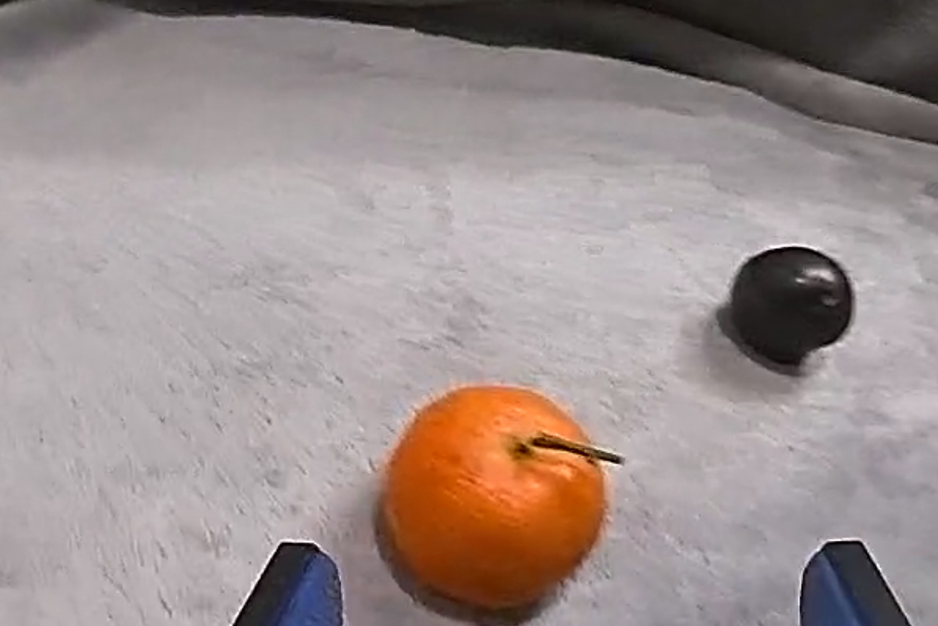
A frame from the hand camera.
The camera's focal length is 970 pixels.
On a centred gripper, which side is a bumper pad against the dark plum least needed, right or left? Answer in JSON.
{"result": "left"}
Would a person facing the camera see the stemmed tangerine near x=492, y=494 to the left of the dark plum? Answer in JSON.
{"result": "no"}
